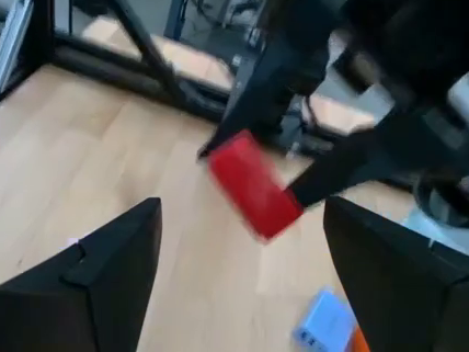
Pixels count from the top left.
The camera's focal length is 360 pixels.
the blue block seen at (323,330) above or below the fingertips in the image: below
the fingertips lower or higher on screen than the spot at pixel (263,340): higher
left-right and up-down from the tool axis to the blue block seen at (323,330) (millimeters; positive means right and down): [96, 228]
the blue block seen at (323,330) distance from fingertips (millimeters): 298
